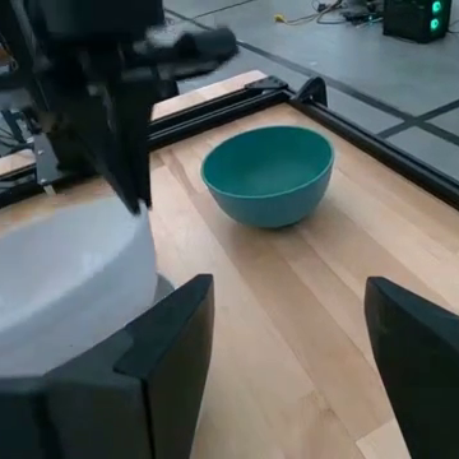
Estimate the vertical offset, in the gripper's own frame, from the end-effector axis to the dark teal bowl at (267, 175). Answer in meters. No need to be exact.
Move 0.07 m down.
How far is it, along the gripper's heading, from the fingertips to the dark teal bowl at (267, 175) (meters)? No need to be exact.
Around 0.43 m to go.
